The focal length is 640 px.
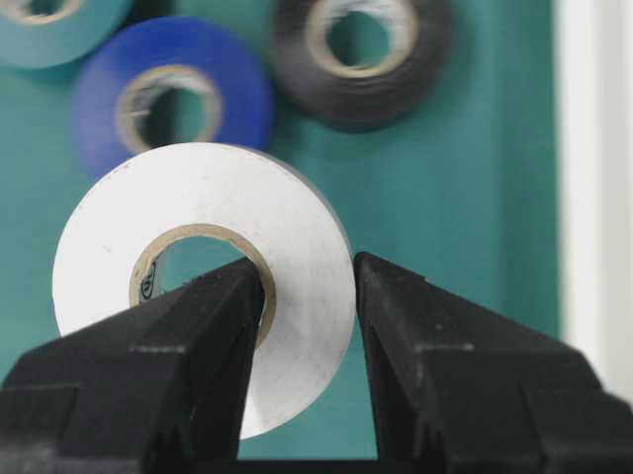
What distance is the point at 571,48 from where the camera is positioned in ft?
0.69

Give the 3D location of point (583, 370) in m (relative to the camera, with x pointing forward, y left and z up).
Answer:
(0.081, -0.034, -0.016)

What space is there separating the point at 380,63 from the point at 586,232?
0.09 meters

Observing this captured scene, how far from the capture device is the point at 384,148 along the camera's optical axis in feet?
0.83

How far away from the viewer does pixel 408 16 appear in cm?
23.5

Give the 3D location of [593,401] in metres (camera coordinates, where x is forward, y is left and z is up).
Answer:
(0.079, -0.034, -0.019)

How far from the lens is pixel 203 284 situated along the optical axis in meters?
0.12

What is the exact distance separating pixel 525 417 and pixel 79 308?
4.13 inches

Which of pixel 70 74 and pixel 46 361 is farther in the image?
pixel 70 74

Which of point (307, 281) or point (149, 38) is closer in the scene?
point (307, 281)

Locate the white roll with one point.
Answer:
(203, 268)

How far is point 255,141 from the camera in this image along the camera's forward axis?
0.772 ft

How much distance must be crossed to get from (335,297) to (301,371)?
19 millimetres

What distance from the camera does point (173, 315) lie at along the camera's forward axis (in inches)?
4.09

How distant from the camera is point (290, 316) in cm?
14.7

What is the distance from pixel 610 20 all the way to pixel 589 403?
21.9 centimetres

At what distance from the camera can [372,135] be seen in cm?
25.3

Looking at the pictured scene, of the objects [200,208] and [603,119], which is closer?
[200,208]
